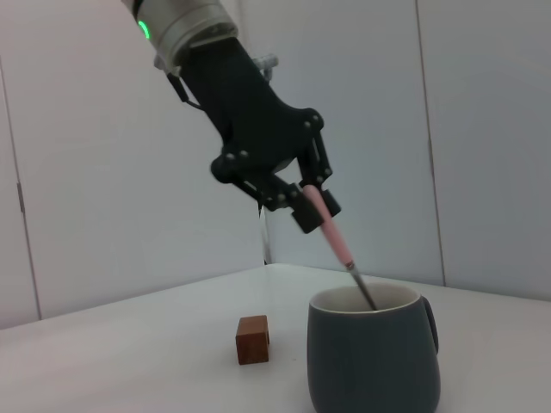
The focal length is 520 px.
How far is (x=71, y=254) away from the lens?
0.819 meters

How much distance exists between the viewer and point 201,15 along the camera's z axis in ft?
1.130

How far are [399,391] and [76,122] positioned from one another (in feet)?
2.238

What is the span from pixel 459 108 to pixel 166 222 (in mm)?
513

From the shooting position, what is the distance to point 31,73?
30.86 inches

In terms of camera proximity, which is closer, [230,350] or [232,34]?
[232,34]

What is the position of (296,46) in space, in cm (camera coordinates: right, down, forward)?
(2.6, -26.8, 87.1)

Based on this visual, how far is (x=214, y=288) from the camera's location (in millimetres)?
853

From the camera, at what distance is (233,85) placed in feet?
1.140

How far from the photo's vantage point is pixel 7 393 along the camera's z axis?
0.493 meters

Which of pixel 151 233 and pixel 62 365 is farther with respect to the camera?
pixel 151 233

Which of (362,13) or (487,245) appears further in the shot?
(362,13)

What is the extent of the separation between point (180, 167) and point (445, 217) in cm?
46.3

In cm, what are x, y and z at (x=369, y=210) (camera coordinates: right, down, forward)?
(13.6, 0.4, 79.7)

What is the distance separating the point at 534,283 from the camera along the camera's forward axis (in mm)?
608

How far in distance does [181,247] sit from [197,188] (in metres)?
0.109

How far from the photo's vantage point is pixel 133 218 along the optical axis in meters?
0.872
